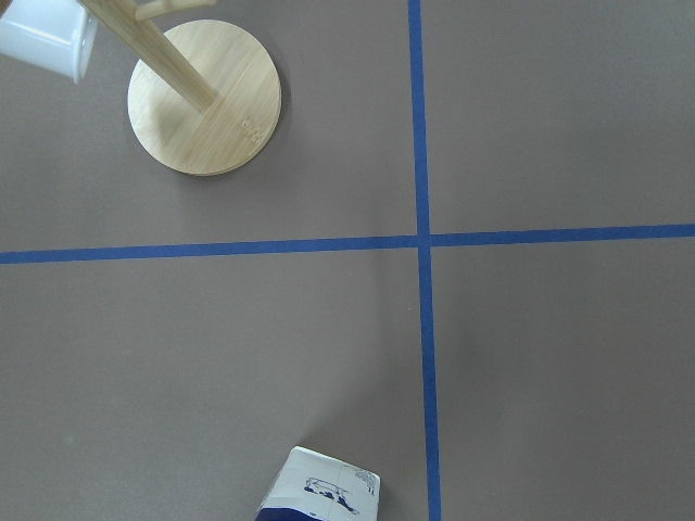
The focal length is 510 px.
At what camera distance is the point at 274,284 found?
1.358ft

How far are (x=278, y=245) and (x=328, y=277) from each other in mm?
49

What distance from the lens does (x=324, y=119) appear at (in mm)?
414

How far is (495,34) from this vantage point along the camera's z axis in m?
0.41

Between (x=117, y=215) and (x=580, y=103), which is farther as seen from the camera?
(x=117, y=215)

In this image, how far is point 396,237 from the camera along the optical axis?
40.7 cm

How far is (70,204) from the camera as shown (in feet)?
1.41

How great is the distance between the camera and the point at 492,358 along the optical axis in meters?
0.40

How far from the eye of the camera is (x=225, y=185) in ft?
1.38

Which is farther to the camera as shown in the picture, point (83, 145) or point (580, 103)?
point (83, 145)

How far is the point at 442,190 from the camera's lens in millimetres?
405

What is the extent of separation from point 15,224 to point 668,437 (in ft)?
1.84

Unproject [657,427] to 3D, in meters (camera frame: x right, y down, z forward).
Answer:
(0.239, 0.126, 0.388)

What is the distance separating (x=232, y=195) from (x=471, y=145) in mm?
198

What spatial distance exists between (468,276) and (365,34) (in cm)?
21.4

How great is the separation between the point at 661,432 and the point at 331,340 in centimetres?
26.5

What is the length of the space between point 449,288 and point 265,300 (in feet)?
0.49

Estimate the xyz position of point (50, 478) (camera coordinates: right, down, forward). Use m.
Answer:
(-0.251, 0.181, 0.424)

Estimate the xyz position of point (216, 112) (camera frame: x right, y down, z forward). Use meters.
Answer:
(-0.106, -0.122, 0.409)

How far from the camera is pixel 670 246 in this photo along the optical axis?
0.39m
